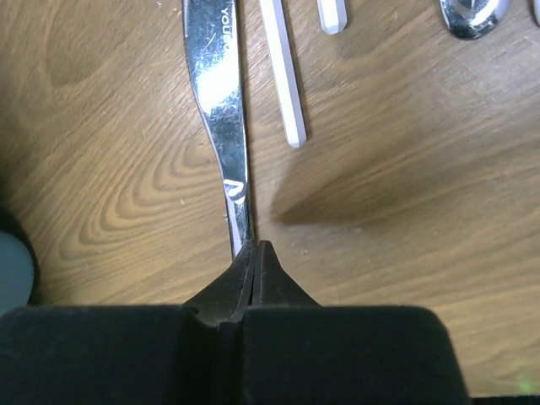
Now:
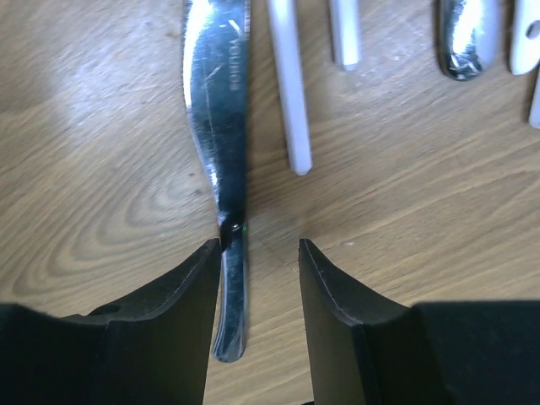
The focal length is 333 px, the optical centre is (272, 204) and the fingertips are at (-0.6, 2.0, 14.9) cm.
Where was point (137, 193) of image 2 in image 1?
[161, 158]
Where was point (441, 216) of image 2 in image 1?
[463, 208]
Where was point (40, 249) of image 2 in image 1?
[94, 204]
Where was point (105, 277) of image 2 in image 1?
[141, 236]
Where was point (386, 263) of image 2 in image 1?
[399, 258]
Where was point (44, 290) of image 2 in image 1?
[99, 242]
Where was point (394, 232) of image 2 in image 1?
[406, 222]
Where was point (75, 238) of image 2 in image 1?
[118, 197]
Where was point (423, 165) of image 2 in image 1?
[434, 145]
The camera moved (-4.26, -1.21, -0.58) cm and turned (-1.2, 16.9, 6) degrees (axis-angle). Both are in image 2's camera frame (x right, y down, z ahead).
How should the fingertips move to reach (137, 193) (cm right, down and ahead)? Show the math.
Same point in image 1: (161, 158)
Lens distortion: small
With the camera's turn undone = (161, 158) rotated by (1.2, -16.9, -6) degrees = (30, 162)
Disparity in x = 30 - 137 = -107 px
Pixels from centre = 30 - 272 = -242 px
Depth = (focal length · move right - pixels from centre · move ahead) / disparity = (333 · (-4.26) - (-242) · (-0.58)) / (-107) = (-1418.58 - 140.36) / (-107) = -1558.94 / (-107) = 14.6 cm
Right of the camera = (x - centre x) · depth / focal length = (137 - 272) · 14.6 / 333 = -5.9 cm
Down from the camera = (y - centre y) · depth / focal length = (193 - 204) · 14.6 / 333 = -0.5 cm
Offset = (right, down, depth) - fingertips = (-5.9, -0.5, 14.6) - (-0.6, 2.0, 14.9) = (-5.3, -2.5, -0.3) cm
Between the fingers? no
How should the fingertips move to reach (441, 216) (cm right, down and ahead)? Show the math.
Same point in image 1: (463, 208)
Lens distortion: small
With the camera's turn undone = (463, 208) rotated by (1.2, -16.9, -6) degrees = (348, 188)
Disparity in x = 348 - 441 = -93 px
Pixels from centre = 348 - 272 = 76 px
Depth = (focal length · move right - pixels from centre · move ahead) / disparity = (333 · (-4.26) - 76 · (-0.58)) / (-93) = (-1418.58 - (-44.08)) / (-93) = -1374.5 / (-93) = 14.8 cm
Right of the camera = (x - centre x) · depth / focal length = (441 - 272) · 14.8 / 333 = 7.5 cm
Down from the camera = (y - centre y) · depth / focal length = (216 - 204) · 14.8 / 333 = 0.5 cm
Offset = (right, down, depth) - fingertips = (7.5, 0.5, 14.8) - (-0.6, 2.0, 14.9) = (8.1, -1.5, -0.1) cm
Between the fingers? no
